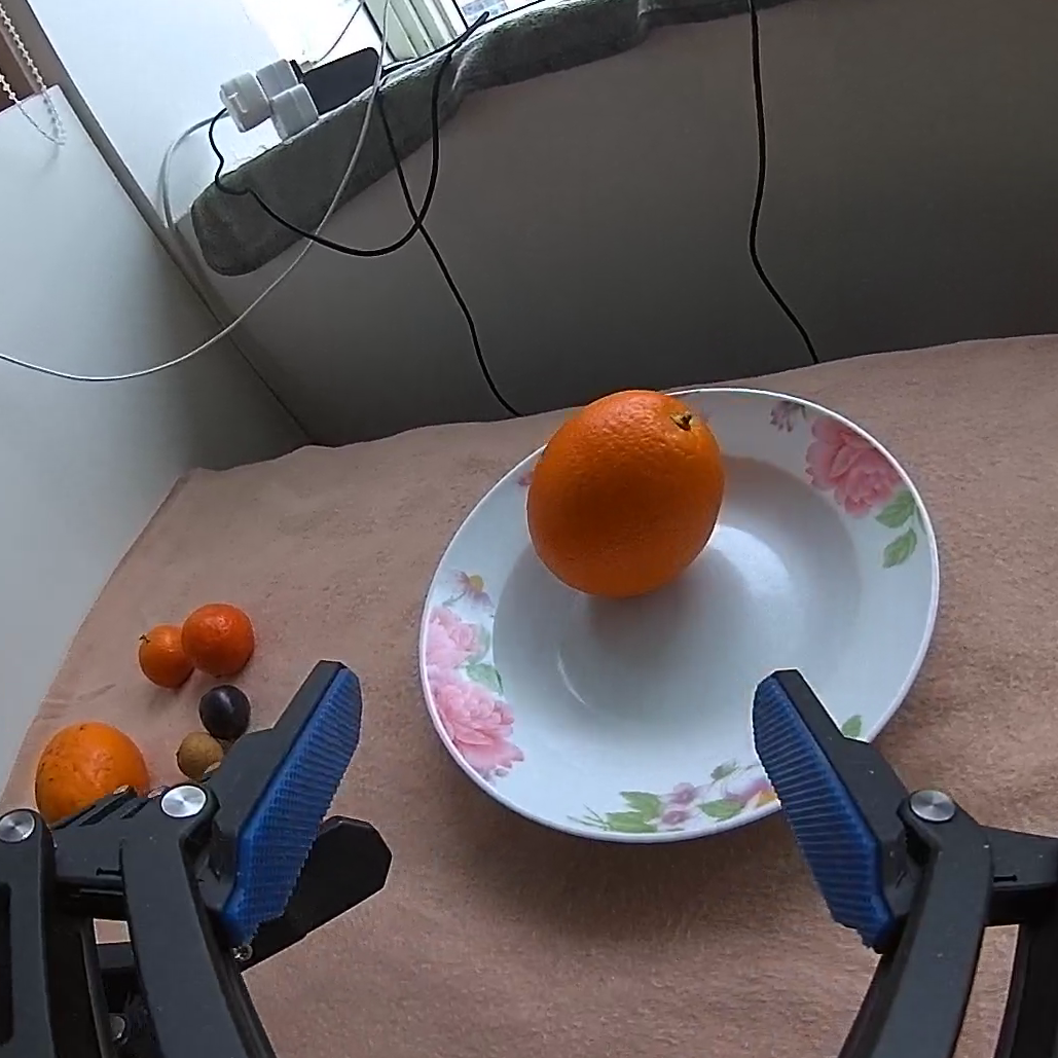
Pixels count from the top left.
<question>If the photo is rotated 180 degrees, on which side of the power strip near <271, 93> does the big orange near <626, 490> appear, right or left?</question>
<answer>left</answer>
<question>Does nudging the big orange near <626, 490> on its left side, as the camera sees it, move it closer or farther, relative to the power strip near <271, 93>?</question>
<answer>farther</answer>
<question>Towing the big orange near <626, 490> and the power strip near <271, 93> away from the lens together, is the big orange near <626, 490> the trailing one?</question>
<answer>yes</answer>
